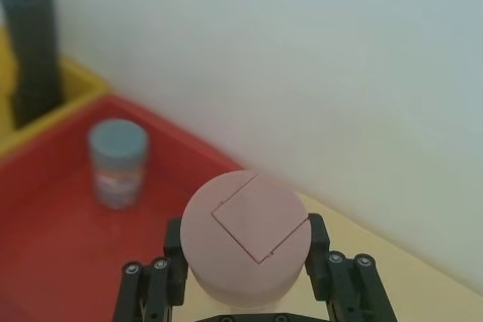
From the image, the width of the pink lid seen at x=244, y=228 is estimated at 5.0 centimeters.
